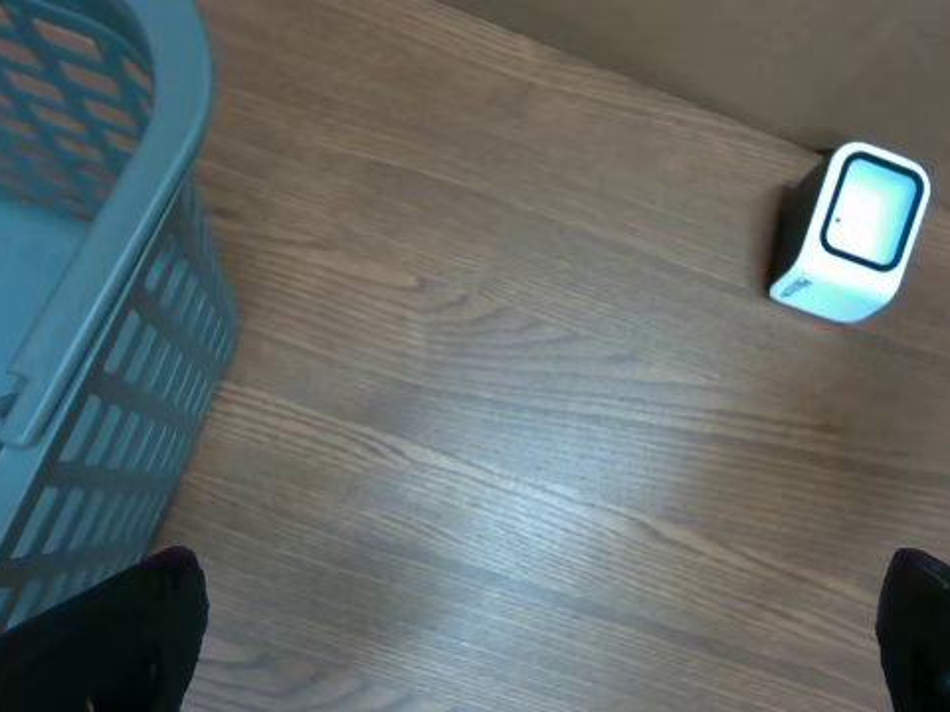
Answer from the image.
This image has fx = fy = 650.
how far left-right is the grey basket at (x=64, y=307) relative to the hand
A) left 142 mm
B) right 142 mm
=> A
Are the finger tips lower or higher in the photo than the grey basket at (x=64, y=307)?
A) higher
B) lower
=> B
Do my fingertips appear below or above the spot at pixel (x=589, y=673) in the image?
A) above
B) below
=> A
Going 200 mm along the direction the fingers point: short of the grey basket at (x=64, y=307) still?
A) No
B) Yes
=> A
